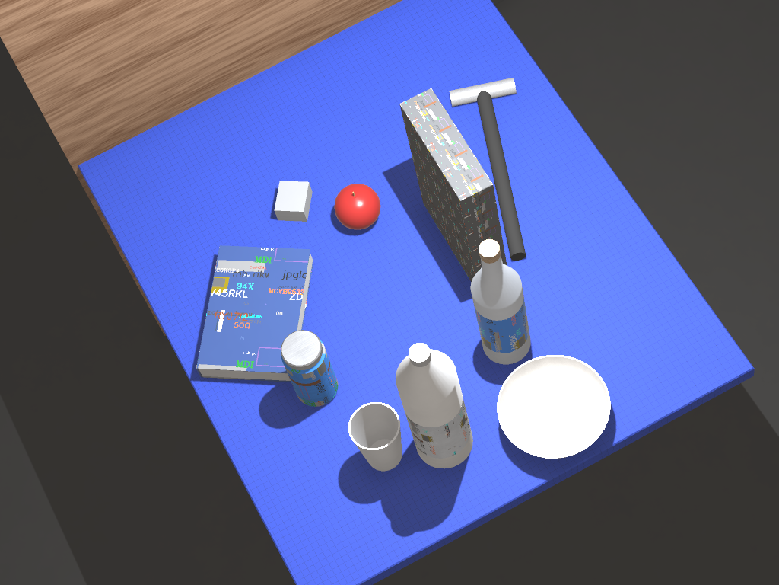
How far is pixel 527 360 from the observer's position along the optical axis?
9.289 feet

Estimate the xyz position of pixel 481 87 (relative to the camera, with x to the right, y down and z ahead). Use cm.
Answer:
(15.5, -34.4, 305.3)

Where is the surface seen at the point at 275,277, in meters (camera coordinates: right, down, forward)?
(-0.183, -0.024, 2.926)

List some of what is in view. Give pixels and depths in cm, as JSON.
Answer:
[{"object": "hammer", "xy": [496, 154], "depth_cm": 298.7}, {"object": "bottle", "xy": [500, 307], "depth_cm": 266.9}]

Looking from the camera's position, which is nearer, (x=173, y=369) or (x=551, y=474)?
(x=551, y=474)

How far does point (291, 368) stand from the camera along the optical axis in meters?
2.73

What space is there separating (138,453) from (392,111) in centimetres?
93.1

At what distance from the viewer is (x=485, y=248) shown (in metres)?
2.59

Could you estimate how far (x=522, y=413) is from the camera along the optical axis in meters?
2.78

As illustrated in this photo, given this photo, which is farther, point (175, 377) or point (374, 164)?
point (175, 377)

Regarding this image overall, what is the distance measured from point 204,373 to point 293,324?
0.16m

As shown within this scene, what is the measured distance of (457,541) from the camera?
133.44 inches

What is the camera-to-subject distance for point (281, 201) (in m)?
2.99

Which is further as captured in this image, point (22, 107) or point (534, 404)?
point (22, 107)

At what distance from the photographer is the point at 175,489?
3.52 m

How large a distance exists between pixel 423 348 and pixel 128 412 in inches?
49.00

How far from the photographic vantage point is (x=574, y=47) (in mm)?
3876

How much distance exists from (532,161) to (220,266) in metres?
0.54
